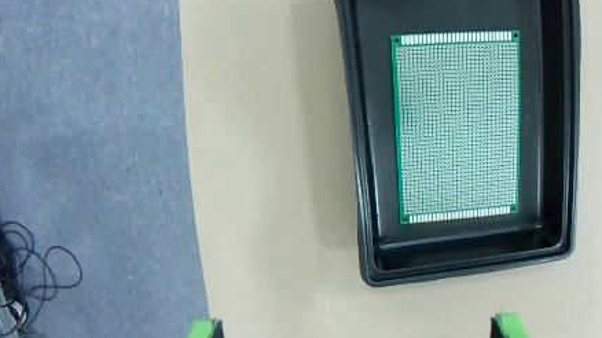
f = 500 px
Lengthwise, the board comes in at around 0.119m.
